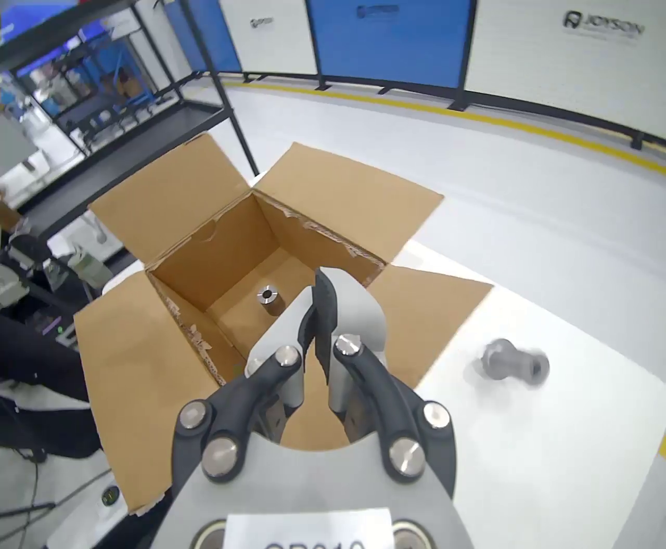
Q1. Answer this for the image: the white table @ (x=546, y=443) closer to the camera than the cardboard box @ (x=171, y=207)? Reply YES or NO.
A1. YES

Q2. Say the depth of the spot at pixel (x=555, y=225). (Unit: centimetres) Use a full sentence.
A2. The spot at pixel (x=555, y=225) lies at roughly 119.7 cm from the camera.

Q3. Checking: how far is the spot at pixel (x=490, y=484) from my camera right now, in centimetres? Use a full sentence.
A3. Relative to the camera, the spot at pixel (x=490, y=484) sits at a depth of 29.0 cm.

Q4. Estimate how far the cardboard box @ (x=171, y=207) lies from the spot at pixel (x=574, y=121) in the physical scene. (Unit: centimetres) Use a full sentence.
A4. Taking depth into account, the spot at pixel (x=574, y=121) and the cardboard box @ (x=171, y=207) are 257.1 cm apart.

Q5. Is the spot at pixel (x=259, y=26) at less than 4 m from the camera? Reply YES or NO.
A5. YES

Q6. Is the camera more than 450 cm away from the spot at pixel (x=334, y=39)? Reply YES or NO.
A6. NO

